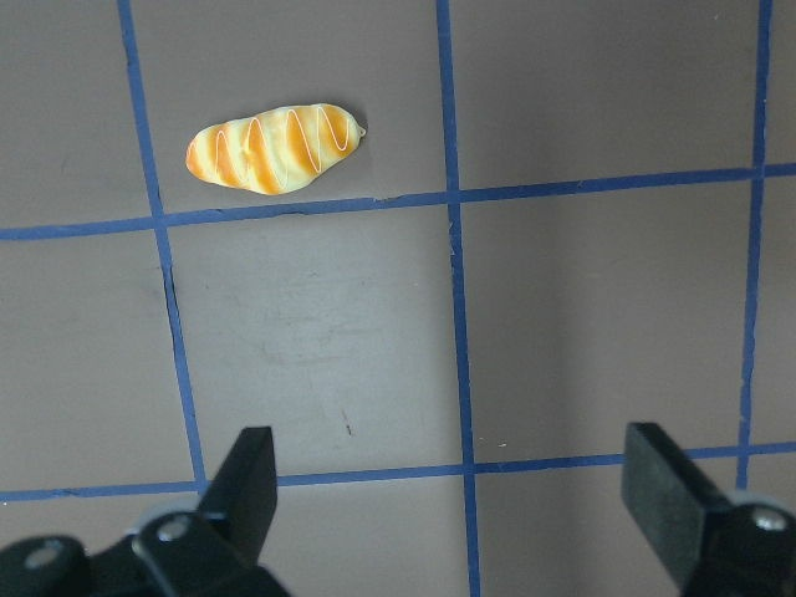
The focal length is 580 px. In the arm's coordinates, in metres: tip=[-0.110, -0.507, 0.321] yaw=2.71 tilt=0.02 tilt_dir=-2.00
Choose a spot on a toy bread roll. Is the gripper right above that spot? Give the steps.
Toy bread roll: at (271, 152)
Where the gripper would land: (431, 269)
Gap right in the picture: about -0.116 m
Gap up in the picture: about 0.093 m
Picture right, in the arm's axes = (cos(yaw), sin(yaw)) = (cos(2.71), sin(2.71)) = (-0.908, 0.418)
Picture up, in the arm's axes = (-sin(yaw), cos(yaw)) = (-0.418, -0.908)
Move = gap right * picture right + gap up * picture up = -0.116 * (-0.908, 0.418) + 0.093 * (-0.418, -0.908) = (0.066, -0.133) m
New position = tip + move = (-0.110, -0.507) + (0.066, -0.133) = (-0.044, -0.640) m
Length of the move = sqrt(0.066^2 + (-0.133)^2) = 0.148 m
Lined up (within 0.02 m)? 0.148 >= 0.02, so no
